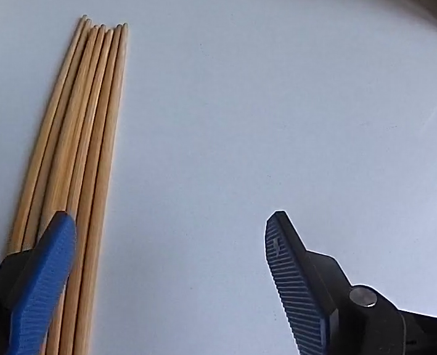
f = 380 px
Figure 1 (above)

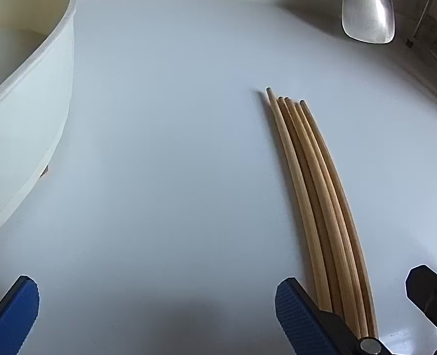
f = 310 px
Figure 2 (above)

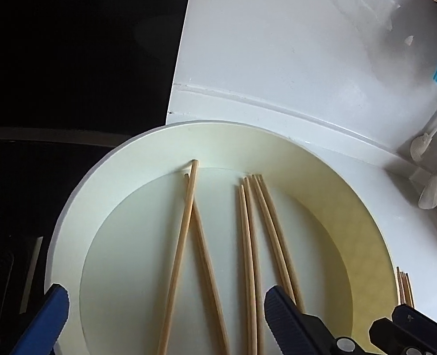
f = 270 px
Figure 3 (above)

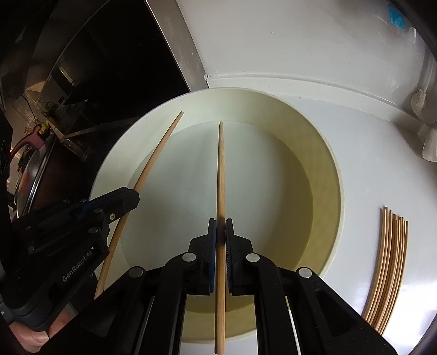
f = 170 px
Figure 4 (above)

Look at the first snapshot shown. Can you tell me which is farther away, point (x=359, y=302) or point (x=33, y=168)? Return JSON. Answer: {"value": "point (x=33, y=168)"}
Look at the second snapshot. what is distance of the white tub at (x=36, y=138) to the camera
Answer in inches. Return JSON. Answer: {"value_in": 4.9}
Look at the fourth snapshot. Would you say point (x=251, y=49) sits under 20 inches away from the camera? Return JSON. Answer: {"value": true}
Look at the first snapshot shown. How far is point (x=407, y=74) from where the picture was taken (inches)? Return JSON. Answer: {"value_in": 9.5}
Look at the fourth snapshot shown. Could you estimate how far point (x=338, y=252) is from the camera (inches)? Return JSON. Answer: {"value_in": 6.0}
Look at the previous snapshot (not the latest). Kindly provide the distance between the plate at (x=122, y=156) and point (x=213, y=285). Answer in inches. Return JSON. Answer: {"value_in": 4.9}
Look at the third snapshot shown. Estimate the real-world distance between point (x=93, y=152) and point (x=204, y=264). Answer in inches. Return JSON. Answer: {"value_in": 7.2}
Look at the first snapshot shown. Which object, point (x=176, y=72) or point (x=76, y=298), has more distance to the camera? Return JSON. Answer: {"value": "point (x=176, y=72)"}
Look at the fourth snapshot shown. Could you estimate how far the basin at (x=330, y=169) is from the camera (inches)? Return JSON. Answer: {"value_in": 4.9}
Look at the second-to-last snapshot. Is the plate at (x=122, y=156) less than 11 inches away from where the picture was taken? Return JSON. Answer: {"value": true}
